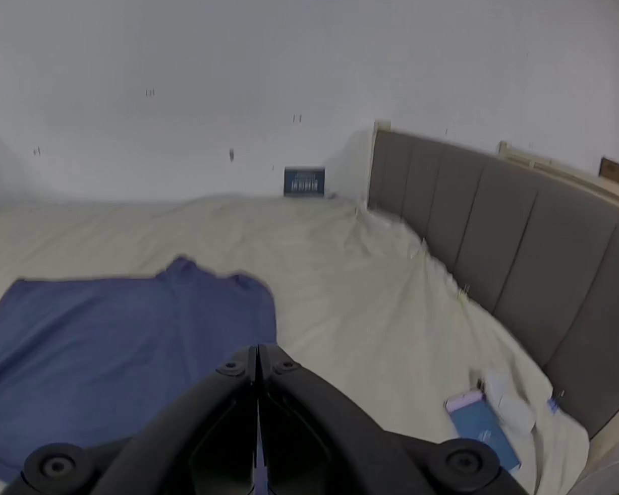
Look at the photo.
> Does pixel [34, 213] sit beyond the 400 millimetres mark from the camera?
yes
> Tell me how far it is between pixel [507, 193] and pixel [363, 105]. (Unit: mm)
839 millimetres
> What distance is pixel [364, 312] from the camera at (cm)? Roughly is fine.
52 centimetres
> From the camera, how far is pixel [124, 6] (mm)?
706 millimetres
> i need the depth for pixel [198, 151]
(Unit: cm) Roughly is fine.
107 centimetres
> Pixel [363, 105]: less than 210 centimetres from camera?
yes
